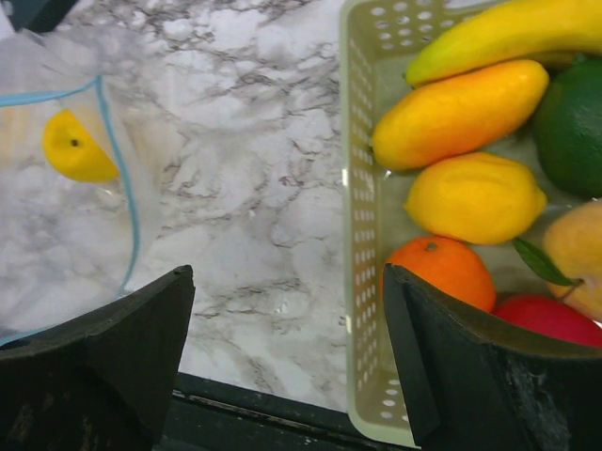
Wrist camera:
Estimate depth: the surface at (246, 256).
0.364 m
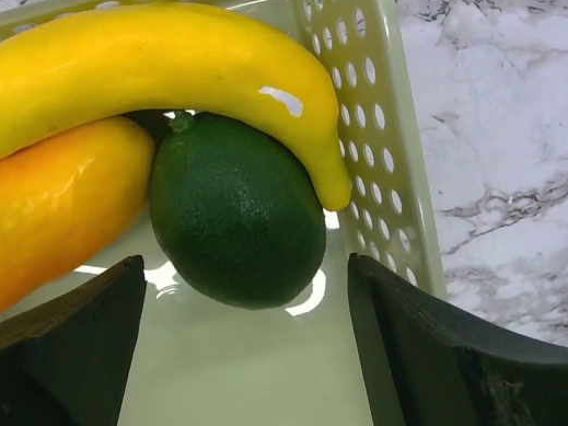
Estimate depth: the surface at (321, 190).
0.163 m
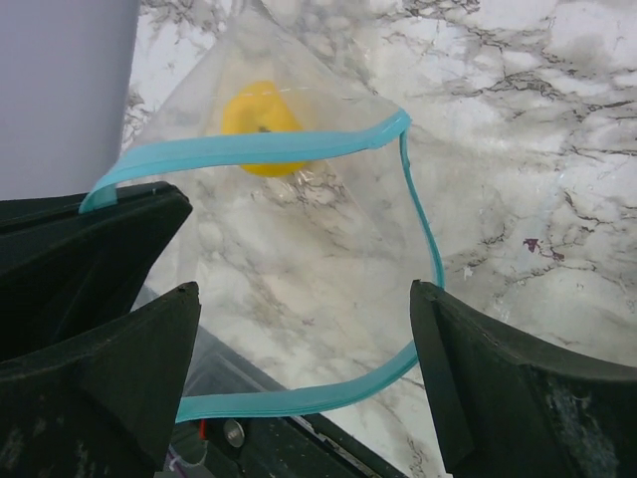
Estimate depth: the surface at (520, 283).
0.260 m
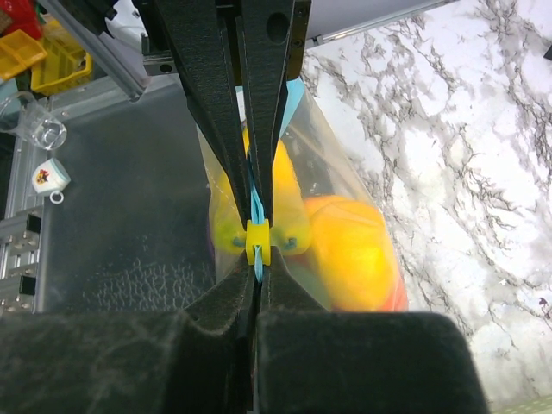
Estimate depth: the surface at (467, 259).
0.448 m
